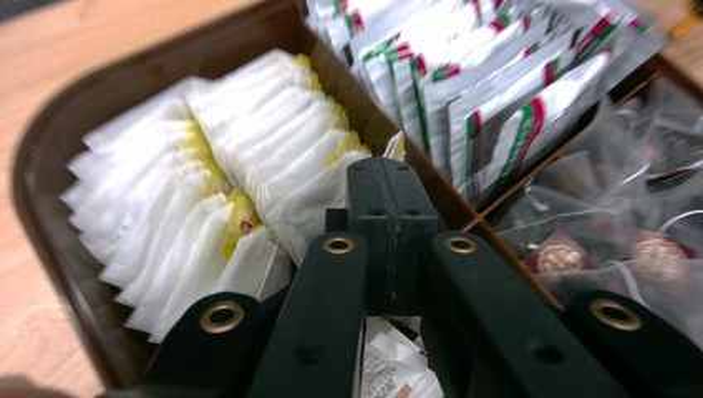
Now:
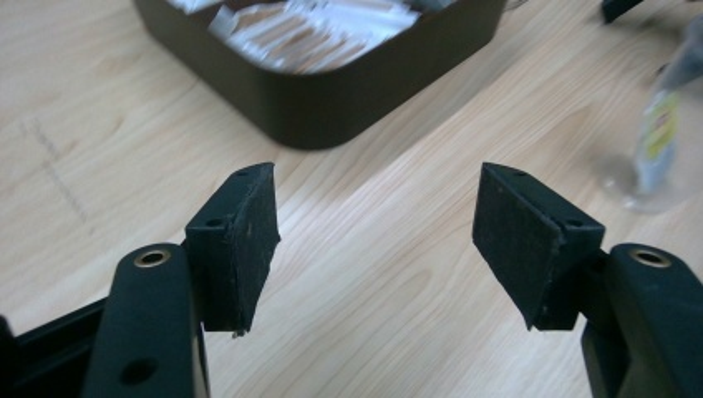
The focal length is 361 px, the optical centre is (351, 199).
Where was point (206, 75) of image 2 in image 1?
out of view
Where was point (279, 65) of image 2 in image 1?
out of view
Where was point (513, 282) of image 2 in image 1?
on the gripper
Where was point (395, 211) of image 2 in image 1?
out of view
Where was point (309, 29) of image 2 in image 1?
out of view
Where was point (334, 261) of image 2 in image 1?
out of view
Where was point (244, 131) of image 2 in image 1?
out of view
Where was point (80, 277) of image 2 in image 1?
out of view
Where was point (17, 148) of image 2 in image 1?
out of view
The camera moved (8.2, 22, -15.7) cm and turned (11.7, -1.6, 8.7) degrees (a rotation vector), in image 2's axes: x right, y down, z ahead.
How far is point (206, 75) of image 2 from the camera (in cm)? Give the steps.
Match in image 1: out of view, so can't triangulate
Estimated depth ~ 26.6 cm
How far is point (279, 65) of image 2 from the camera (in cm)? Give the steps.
Match in image 1: out of view, so can't triangulate
Estimated depth ~ 21.0 cm
